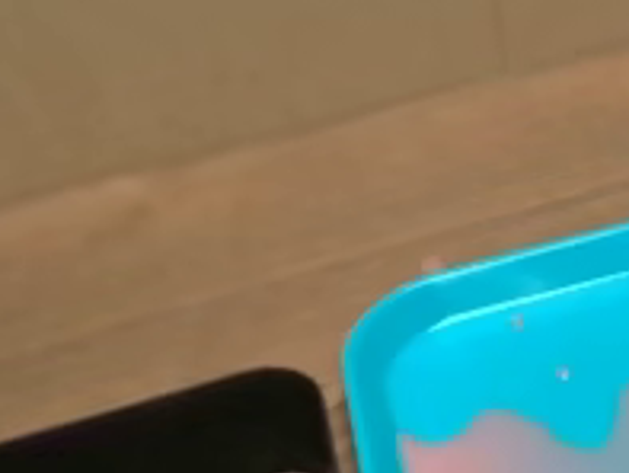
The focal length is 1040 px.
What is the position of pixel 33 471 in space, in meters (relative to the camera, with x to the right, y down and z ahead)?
(-0.091, 0.078, 0.363)

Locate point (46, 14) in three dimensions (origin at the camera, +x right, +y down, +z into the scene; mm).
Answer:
(-138, -117, 571)

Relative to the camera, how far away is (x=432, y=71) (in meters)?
0.608

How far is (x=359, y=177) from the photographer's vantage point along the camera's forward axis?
550mm

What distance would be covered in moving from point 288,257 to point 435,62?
0.177 meters

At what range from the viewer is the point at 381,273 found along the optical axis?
464 millimetres

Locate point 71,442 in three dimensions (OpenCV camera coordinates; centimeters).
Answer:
(-7.7, 6.7, 35.6)

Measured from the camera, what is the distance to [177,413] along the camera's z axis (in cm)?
36.0

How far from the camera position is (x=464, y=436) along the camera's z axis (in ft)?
1.181

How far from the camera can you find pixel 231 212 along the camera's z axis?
54.8 cm

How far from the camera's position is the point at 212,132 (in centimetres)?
61.0

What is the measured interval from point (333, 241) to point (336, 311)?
5.9 cm

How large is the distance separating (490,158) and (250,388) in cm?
22.5

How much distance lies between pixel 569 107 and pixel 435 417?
9.96 inches

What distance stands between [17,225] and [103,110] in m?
0.078

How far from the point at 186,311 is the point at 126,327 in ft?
0.089

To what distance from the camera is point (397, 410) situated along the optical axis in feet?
1.250

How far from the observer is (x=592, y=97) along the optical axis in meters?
0.563
